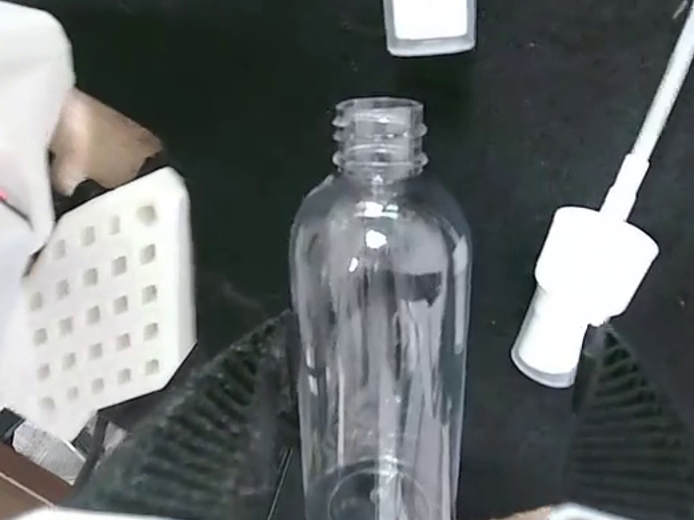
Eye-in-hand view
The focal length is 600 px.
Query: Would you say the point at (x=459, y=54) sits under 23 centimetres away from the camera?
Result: Yes
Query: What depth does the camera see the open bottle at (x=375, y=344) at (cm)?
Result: 11.5
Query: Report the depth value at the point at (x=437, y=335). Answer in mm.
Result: 118
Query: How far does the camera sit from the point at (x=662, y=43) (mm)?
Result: 133
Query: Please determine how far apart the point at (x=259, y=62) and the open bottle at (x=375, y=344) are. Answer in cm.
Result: 7.7
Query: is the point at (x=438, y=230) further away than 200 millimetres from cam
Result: No
